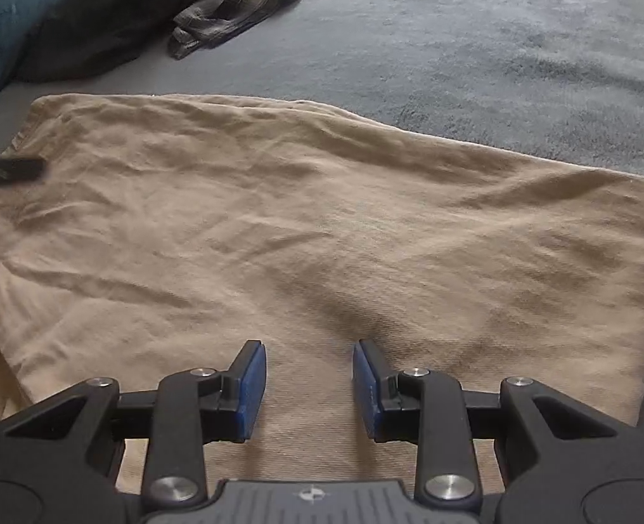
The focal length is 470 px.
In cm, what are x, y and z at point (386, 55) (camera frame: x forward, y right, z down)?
(32.6, 4.9, -15.2)

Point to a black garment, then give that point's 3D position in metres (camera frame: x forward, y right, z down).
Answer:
(127, 1), at (0.462, -0.229, -0.304)

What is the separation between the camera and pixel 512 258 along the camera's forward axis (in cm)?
17.5

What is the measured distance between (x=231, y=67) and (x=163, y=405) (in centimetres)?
34.8

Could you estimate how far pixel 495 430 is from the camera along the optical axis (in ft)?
0.293

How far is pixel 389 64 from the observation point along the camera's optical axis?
1.037 ft

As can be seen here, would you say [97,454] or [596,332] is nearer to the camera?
[97,454]

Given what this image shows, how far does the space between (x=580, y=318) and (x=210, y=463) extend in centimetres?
14.5

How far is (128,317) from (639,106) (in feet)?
1.041

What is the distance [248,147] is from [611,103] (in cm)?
22.7

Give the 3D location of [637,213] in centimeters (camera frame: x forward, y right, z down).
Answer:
(17.0, 13.6, -1.9)

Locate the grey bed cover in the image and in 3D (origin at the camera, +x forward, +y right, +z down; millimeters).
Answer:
(602, 45), at (291, 218, -163)

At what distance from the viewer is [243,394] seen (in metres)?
0.099

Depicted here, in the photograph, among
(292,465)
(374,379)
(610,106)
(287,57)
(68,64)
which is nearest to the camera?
(374,379)

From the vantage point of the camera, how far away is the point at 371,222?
0.657 ft

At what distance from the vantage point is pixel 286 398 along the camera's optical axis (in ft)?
0.544

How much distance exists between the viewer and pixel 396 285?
17.9 cm

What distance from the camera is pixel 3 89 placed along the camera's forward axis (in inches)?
20.93
